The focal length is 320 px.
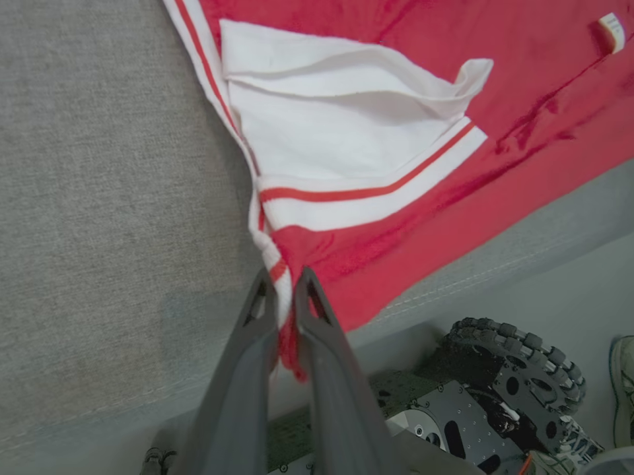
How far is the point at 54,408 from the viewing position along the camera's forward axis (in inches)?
4.89

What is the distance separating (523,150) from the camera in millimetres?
218

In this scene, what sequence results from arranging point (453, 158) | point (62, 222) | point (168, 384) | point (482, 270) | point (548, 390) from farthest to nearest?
point (548, 390), point (482, 270), point (453, 158), point (168, 384), point (62, 222)

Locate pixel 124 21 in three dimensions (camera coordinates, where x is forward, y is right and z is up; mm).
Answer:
(141, -87, 98)

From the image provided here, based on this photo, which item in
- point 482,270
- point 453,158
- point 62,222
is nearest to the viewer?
point 62,222

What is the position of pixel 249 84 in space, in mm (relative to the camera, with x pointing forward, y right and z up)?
(141, -29, 66)

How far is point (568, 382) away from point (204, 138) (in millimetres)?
565

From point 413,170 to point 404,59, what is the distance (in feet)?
0.183

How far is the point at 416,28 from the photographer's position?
0.606ft

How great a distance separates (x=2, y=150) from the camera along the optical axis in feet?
0.385

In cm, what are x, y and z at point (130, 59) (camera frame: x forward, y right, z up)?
(14.0, -8.4, 8.0)

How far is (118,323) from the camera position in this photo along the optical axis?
5.25 inches

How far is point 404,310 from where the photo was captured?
0.223 m

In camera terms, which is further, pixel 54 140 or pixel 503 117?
pixel 503 117

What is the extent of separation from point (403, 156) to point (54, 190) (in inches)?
6.57

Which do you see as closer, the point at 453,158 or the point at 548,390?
the point at 453,158

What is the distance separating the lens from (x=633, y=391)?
2.624ft

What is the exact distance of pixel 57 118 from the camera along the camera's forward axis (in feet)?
0.414

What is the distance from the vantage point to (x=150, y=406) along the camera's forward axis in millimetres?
143

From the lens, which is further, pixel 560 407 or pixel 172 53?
pixel 560 407

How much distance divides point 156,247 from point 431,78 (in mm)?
168

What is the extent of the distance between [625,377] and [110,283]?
45.49 inches

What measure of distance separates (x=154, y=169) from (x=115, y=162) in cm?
1.6
